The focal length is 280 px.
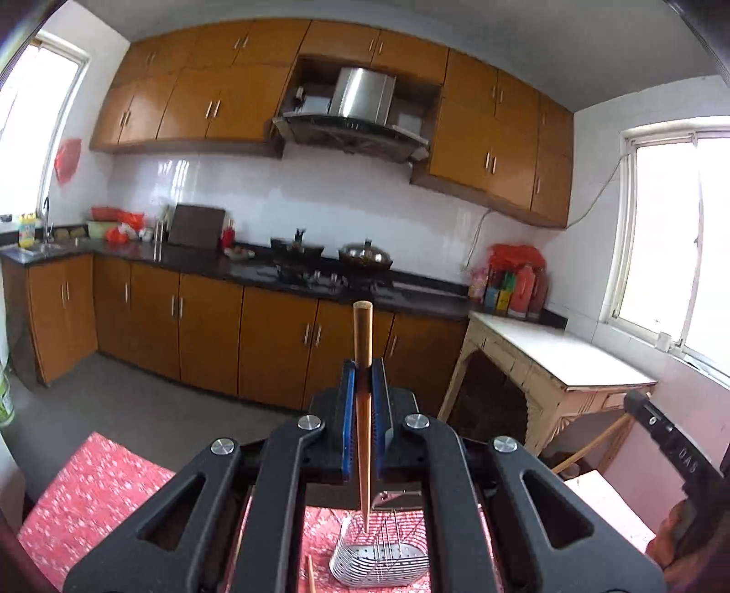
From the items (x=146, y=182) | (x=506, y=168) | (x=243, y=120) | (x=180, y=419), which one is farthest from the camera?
(x=146, y=182)

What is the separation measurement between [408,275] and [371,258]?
1.586ft

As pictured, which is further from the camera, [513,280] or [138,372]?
[513,280]

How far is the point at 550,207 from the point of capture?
1.521 meters

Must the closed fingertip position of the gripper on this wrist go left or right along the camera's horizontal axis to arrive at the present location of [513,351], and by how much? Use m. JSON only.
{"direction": "right", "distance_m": 0.559}

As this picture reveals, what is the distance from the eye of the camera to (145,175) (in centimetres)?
154.0

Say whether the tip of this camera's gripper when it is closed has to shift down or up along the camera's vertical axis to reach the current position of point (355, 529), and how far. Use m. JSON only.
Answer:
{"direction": "down", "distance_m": 0.330}

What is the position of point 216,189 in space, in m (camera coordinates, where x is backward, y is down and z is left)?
(-1.647, -0.737, 1.021)

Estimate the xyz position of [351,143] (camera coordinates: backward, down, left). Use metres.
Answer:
(-1.482, -0.896, 0.073)

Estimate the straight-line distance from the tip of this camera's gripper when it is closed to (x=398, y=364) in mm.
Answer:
1353

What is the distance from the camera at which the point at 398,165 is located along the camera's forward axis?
1737 mm

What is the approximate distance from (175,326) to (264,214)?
2.994 ft

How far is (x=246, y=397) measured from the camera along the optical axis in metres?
1.408

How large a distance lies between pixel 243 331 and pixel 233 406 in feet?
1.524

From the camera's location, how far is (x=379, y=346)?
139.7cm

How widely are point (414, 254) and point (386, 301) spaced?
0.631 meters

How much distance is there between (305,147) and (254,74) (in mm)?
628

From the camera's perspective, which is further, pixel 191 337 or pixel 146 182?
pixel 146 182

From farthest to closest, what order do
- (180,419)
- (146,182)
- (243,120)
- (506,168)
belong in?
(146,182), (506,168), (243,120), (180,419)

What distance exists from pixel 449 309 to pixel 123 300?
1.887m

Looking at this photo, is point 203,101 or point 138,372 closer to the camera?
point 203,101

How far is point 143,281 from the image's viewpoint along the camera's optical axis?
1.188 m

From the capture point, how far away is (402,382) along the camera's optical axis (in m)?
1.461

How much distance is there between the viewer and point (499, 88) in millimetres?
1301

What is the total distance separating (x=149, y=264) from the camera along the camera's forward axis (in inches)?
46.26

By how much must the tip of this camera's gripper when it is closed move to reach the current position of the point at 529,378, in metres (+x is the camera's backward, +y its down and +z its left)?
(-0.683, 0.244, -0.560)

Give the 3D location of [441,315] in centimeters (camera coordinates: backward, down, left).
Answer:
(-139.1, 9.7, -39.0)
